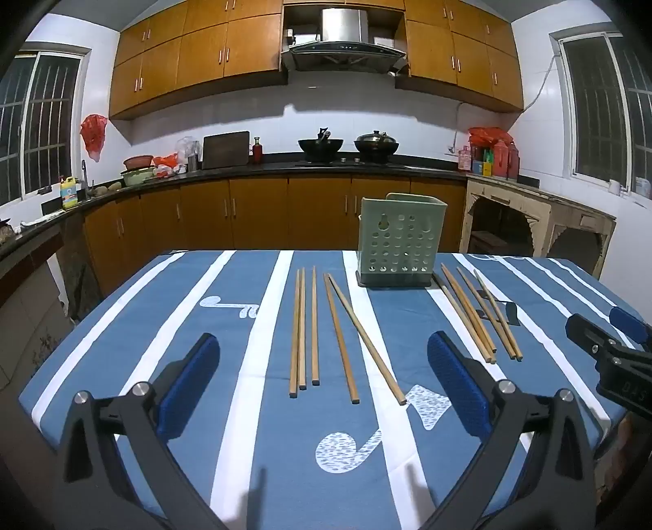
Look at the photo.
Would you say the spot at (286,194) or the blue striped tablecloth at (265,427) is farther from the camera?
the spot at (286,194)

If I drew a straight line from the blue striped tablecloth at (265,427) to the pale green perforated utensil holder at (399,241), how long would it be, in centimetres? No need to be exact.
31 centimetres

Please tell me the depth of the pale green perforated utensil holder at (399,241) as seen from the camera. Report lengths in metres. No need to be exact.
0.37 metres

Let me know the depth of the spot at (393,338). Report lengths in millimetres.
286 millimetres

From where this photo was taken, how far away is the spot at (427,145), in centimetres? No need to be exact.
184 centimetres

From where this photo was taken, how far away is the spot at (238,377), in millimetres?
227 millimetres

